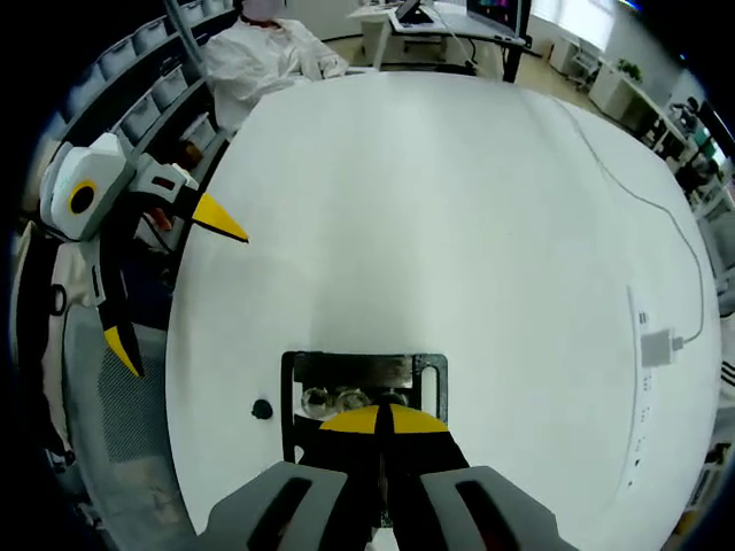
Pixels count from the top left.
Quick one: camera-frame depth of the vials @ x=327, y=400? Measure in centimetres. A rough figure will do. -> The camera is 14 centimeters from the vials @ x=327, y=400.
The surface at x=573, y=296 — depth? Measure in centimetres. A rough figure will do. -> The surface at x=573, y=296 sits about 19 centimeters away.
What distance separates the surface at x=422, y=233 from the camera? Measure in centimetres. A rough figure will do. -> It's roughly 22 centimeters from the lens.
